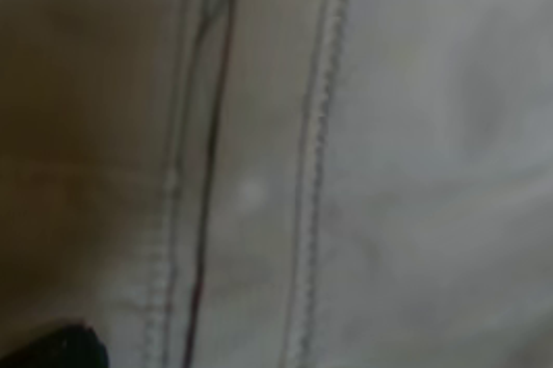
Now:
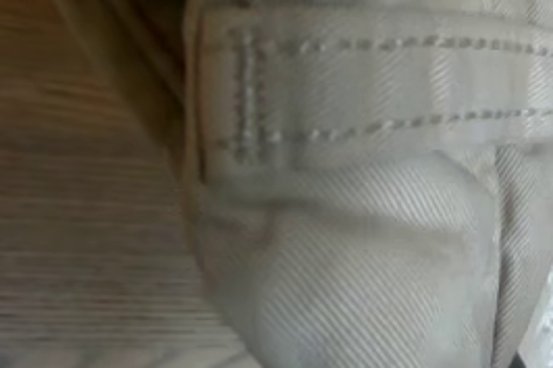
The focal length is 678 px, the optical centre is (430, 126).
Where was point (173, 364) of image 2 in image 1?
out of view
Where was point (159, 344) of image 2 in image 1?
out of view
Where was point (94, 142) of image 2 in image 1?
out of view
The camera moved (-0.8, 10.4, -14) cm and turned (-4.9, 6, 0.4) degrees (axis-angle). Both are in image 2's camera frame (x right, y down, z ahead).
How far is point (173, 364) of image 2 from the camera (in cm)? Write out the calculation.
Same point in image 1: out of view, so can't triangulate
Depth ≈ 28.9 cm
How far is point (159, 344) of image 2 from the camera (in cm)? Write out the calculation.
Same point in image 1: out of view, so can't triangulate
Depth ≈ 28.5 cm
